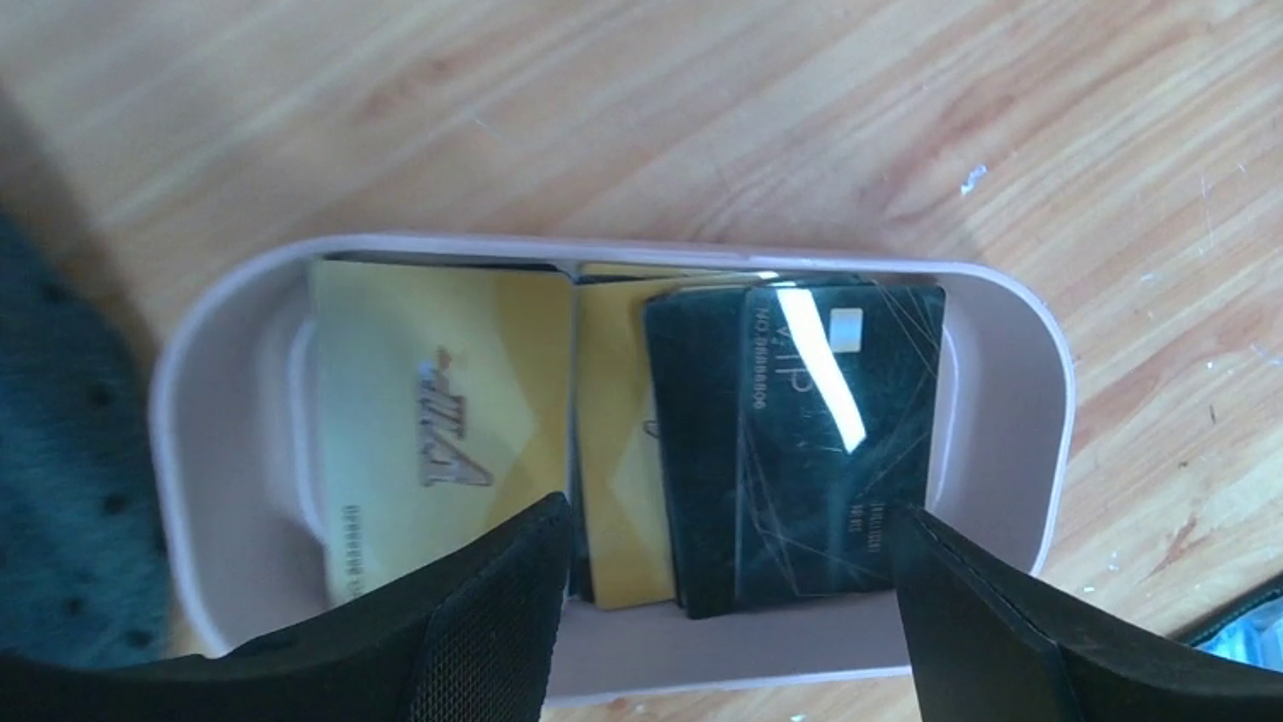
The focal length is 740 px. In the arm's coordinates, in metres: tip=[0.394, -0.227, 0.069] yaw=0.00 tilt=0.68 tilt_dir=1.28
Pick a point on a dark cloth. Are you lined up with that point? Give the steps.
Dark cloth: pixel (60, 443)
Where the gripper would land if it went straight down: (700, 457)
Error right in the image ≈ -0.124 m
Error up in the image ≈ 0.015 m
Image right, in the arm's axes = (cos(yaw), sin(yaw)) = (cos(0.00), sin(0.00)) = (1.000, 0.000)
Image up, in the arm's axes = (-sin(yaw), cos(yaw)) = (0.000, 1.000)
Move = error right × image right + error up × image up = -0.124 × (1.000, 0.000) + 0.015 × (0.000, 1.000) = (-0.124, 0.015) m
New position = tip + move = (0.394, -0.227) + (-0.124, 0.015) = (0.270, -0.212) m
Length of the move = √((-0.124)² + 0.015²) = 0.125 m
Lined up (within 0.02 m)? 0.125 ≥ 0.02, so no
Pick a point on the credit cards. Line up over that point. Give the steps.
Credit cards: pixel (434, 418)
Where the gripper would land if it went straight down: (700, 457)
Error right in the image ≈ -0.061 m
Error up in the image ≈ 0.013 m
Image right, in the arm's axes = (cos(yaw), sin(yaw)) = (cos(0.00), sin(0.00)) = (1.000, 0.000)
Image up, in the arm's axes = (-sin(yaw), cos(yaw)) = (0.000, 1.000)
Move = error right × image right + error up × image up = -0.061 × (1.000, 0.000) + 0.013 × (0.000, 1.000) = (-0.061, 0.013) m
New position = tip + move = (0.394, -0.227) + (-0.061, 0.013) = (0.333, -0.214) m
Length of the move = √((-0.061)² + 0.013²) = 0.062 m
Lined up before the move (within 0.02 m)? 0.062 ≥ 0.02, so no
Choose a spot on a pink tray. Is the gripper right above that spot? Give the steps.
Pink tray: pixel (1023, 351)
Where the gripper would land if it went straight down: (700, 457)
Error right in the image ≈ 0.077 m
Error up in the image ≈ 0.028 m
Image right, in the arm's axes = (cos(yaw), sin(yaw)) = (cos(0.00), sin(0.00)) = (1.000, 0.000)
Image up, in the arm's axes = (-sin(yaw), cos(yaw)) = (0.000, 1.000)
Move = error right × image right + error up × image up = 0.077 × (1.000, 0.000) + 0.028 × (0.000, 1.000) = (0.077, 0.028) m
New position = tip + move = (0.394, -0.227) + (0.077, 0.028) = (0.471, -0.199) m
Length of the move = √(0.077² + 0.028²) = 0.082 m
Lined up (within 0.02 m)? 0.082 ≥ 0.02, so no
